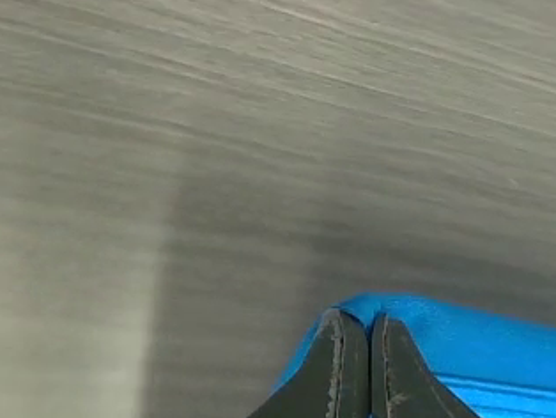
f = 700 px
The surface at 13,9 or the surface at 489,190, which one's closer?
a. the surface at 13,9
b. the surface at 489,190

a

Between the surface at 441,257 and the surface at 9,80, how far is it?
a. 530 mm
b. 212 mm
c. 837 mm
d. 335 mm

b

How far away from the viewer does the surface at 344,239 sit?
a. 338 mm
b. 35 mm
c. 75 mm
d. 159 mm

a

Depth check: is the surface at 9,80 in front of the surface at 441,257 from the camera's point of view?
a. No
b. Yes

b

What depth would a depth sensor at the camera report for the surface at 548,316?
a. 97 mm
b. 189 mm
c. 50 mm
d. 367 mm

d

Depth to the surface at 151,54, please.
a. 817 mm
b. 314 mm
c. 507 mm
d. 1316 mm

b

Distance from the surface at 548,316 to the surface at 151,54?
a. 494 mm
b. 244 mm

b

